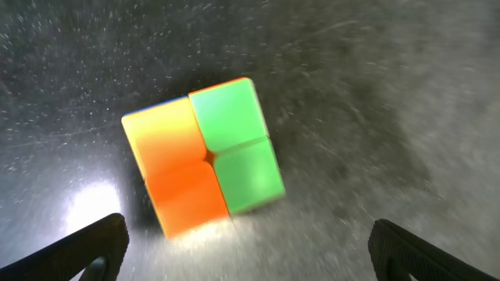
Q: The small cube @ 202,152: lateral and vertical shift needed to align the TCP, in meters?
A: left: 0.022 m, up: 0.015 m
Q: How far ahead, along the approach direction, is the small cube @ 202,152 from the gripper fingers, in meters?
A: approx. 0.027 m
